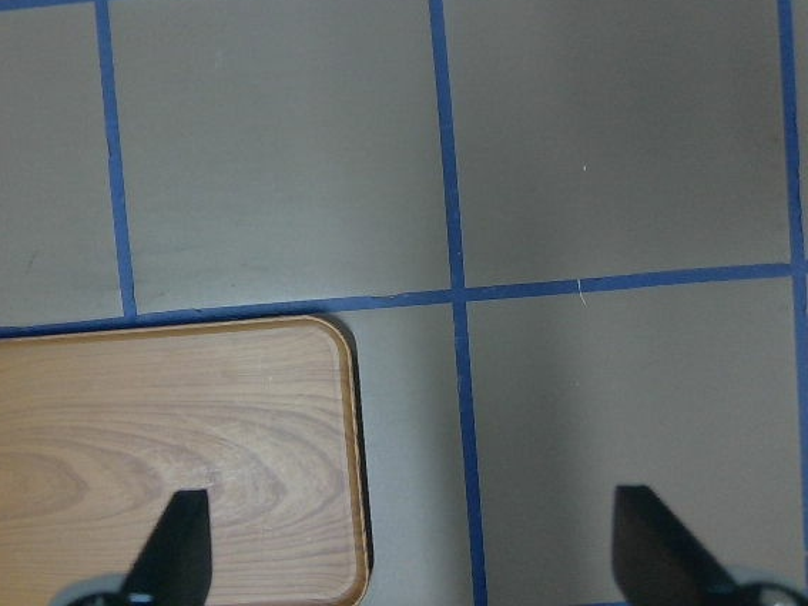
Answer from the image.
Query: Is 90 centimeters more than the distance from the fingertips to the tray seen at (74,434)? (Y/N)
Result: Y
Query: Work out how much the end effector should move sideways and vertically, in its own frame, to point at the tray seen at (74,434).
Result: left 22.4 centimeters / down 10.4 centimeters
